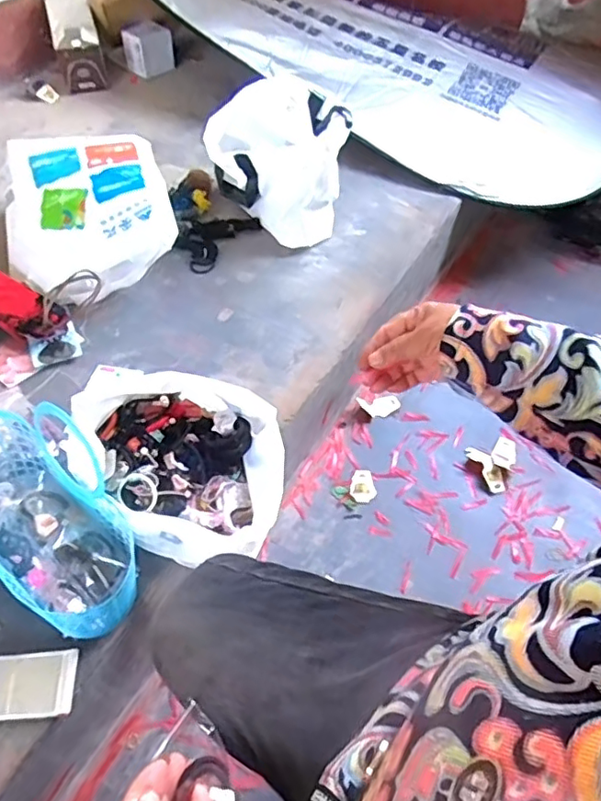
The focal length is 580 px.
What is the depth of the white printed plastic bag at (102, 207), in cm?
105.1
